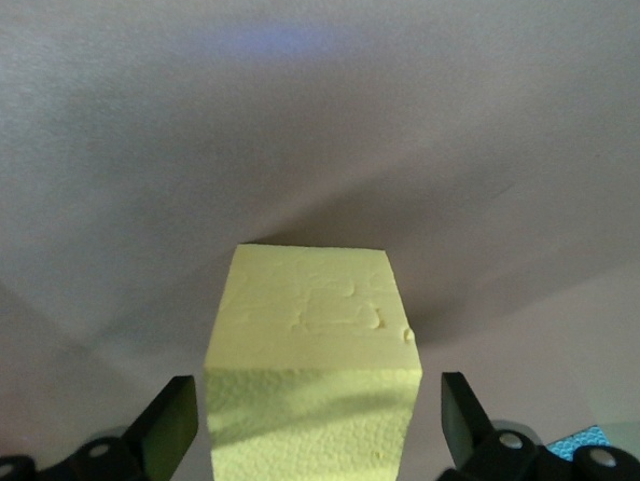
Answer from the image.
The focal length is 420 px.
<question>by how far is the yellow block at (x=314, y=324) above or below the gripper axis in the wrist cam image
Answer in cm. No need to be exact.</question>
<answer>That's 3 centimeters up, gripper frame.</answer>
